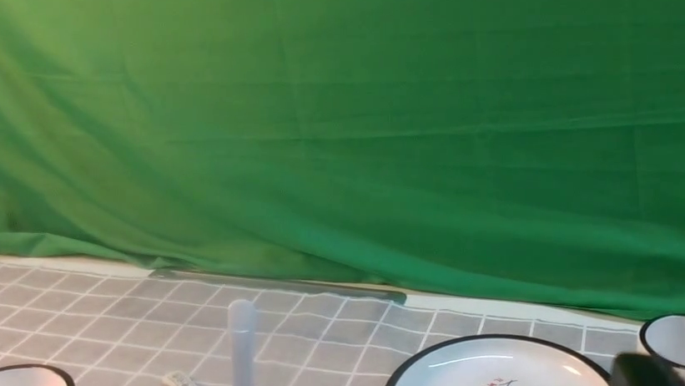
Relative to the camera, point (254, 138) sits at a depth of 0.797m.
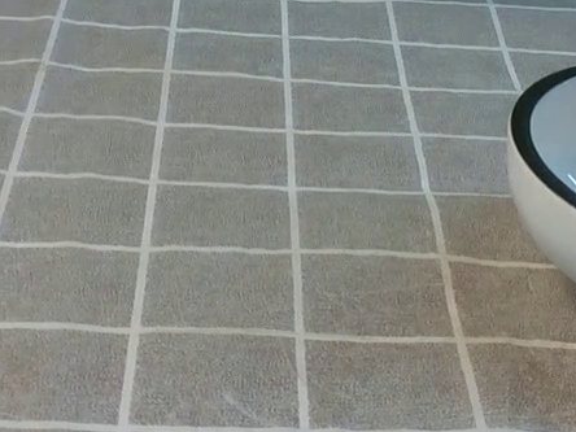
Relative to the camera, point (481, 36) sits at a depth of 0.504m.
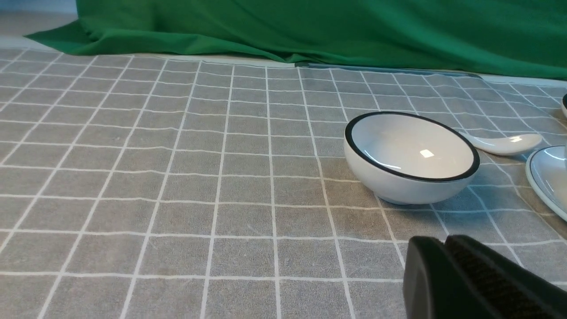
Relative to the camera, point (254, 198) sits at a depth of 0.345m.
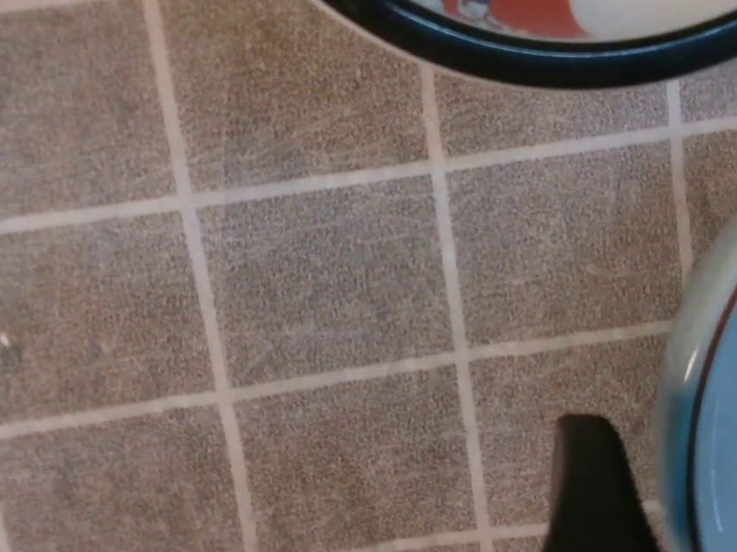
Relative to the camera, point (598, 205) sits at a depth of 0.153m.
